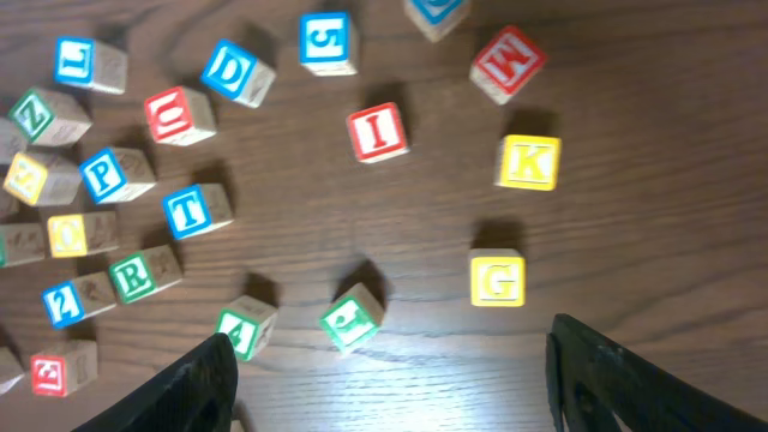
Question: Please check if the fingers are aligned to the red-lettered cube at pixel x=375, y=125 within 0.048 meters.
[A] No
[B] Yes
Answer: B

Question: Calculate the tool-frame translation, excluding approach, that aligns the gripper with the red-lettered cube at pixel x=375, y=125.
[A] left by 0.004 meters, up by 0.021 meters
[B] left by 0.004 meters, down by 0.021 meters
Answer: A

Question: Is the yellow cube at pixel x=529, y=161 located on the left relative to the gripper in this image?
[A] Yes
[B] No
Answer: B

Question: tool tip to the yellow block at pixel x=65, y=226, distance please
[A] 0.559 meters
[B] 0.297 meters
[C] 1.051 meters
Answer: B

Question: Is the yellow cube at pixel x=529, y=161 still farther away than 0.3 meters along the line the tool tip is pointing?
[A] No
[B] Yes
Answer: A

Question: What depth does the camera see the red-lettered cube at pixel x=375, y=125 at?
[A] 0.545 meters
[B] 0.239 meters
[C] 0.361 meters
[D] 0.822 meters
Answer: B

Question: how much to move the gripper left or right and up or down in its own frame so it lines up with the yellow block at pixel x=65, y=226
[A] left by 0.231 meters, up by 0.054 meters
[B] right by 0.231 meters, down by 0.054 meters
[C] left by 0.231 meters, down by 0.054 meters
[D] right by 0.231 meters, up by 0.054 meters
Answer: C

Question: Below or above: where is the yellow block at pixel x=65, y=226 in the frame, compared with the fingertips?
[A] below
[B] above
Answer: B

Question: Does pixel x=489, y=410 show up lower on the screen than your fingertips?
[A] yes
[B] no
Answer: A

